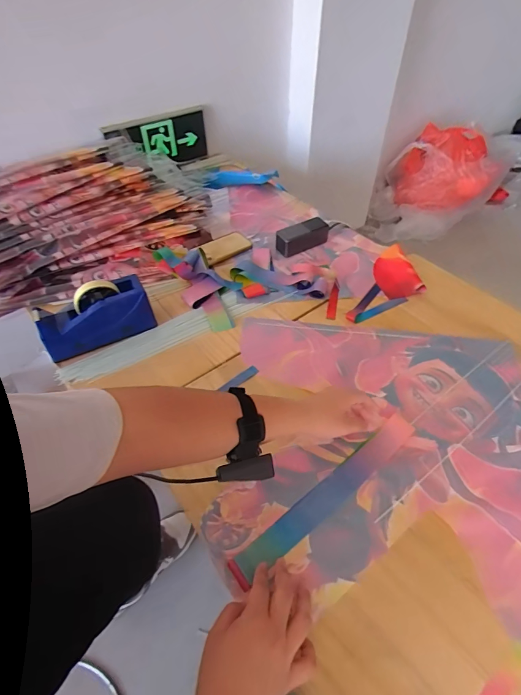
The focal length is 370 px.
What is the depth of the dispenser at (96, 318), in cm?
71.0
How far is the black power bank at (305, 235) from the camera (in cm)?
94.2
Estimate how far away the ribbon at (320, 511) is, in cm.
53.8
